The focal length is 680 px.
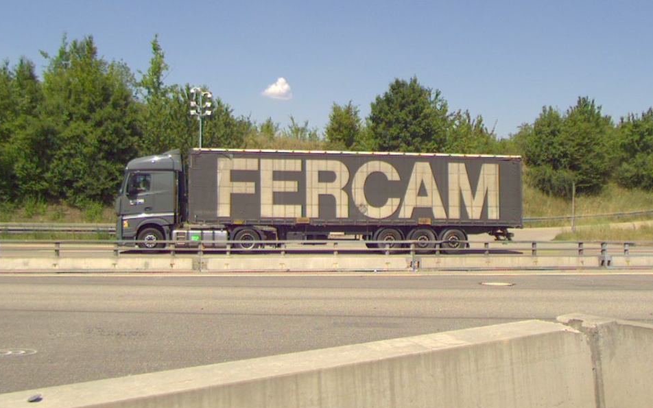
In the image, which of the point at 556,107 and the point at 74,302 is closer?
the point at 74,302

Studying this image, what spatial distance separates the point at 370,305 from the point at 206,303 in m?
2.41

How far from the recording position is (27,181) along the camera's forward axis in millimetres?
38105

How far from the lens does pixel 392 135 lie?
50636mm

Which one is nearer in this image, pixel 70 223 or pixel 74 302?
pixel 74 302

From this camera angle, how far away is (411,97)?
5152cm

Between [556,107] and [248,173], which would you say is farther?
[556,107]

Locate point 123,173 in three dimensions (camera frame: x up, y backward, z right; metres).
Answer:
(1.74, -39.34, -11.91)

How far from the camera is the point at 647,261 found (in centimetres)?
2070

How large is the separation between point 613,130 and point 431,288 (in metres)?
53.5

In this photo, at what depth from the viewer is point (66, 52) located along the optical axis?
41.8m

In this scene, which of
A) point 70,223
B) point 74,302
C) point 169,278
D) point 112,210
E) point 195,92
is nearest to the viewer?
point 74,302

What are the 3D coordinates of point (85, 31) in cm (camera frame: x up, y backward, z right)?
(1053, -4229, -1527)

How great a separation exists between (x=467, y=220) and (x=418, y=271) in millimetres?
11967

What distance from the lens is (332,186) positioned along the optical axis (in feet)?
88.5

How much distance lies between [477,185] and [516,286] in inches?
606

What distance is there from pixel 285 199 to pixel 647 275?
14.3m

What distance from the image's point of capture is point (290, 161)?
26754mm

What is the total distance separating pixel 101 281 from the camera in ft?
44.2

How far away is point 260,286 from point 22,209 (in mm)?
28885

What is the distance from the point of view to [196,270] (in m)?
16.9

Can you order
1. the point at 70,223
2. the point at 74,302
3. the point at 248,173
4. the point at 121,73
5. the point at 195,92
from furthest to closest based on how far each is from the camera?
the point at 121,73 → the point at 195,92 → the point at 70,223 → the point at 248,173 → the point at 74,302

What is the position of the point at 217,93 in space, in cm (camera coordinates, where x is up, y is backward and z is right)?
(663, -4196, -685)
